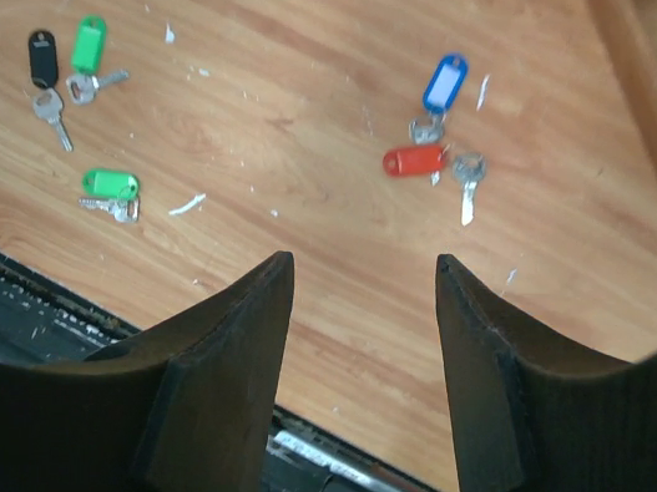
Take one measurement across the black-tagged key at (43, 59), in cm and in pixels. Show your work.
Actual span: about 4.8 cm
Edges: (41, 30), (45, 88)
Span in the image = sqrt((45 - 41)^2 + (88 - 30)^2) = 58 px
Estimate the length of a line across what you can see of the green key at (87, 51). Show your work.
Actual span: about 4.9 cm
Edges: (83, 74), (94, 15)
Span in the image = sqrt((94 - 83)^2 + (74 - 15)^2) = 60 px
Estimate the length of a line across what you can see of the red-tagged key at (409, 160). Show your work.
Actual span: about 4.8 cm
Edges: (382, 163), (445, 157)
Span in the image = sqrt((445 - 382)^2 + (163 - 157)^2) = 63 px
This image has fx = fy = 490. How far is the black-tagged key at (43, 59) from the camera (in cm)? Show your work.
Distance from the camera = focal length * actual span / span in the image = 490 * 4.8 / 58 = 40.6 cm
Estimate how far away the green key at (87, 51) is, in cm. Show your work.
Distance from the camera = focal length * actual span / span in the image = 490 * 4.9 / 60 = 40.0 cm
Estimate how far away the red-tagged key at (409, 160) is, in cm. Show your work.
Distance from the camera = focal length * actual span / span in the image = 490 * 4.8 / 63 = 37.3 cm
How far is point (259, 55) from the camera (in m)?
0.382
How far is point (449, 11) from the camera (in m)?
0.372
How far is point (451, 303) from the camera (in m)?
0.115
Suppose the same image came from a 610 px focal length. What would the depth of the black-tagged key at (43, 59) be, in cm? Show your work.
Distance from the camera = focal length * actual span / span in the image = 610 * 4.8 / 58 = 50.5 cm
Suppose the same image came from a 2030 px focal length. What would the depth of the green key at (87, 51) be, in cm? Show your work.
Distance from the camera = focal length * actual span / span in the image = 2030 * 4.9 / 60 = 165.8 cm
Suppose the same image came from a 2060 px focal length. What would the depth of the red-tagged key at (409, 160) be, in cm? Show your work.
Distance from the camera = focal length * actual span / span in the image = 2060 * 4.8 / 63 = 157.0 cm
